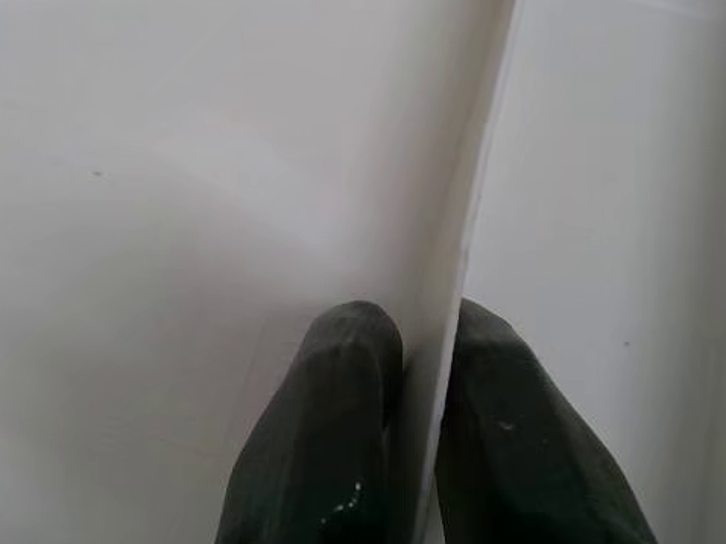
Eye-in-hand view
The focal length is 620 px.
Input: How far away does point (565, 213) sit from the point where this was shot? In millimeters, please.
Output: About 123 mm from the camera.
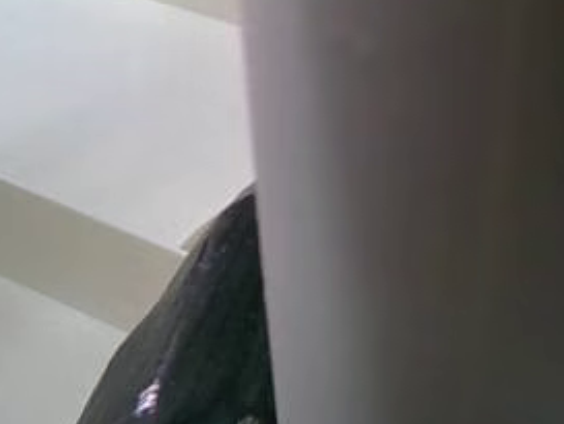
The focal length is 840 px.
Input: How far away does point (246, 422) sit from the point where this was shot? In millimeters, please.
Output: About 62 mm from the camera.
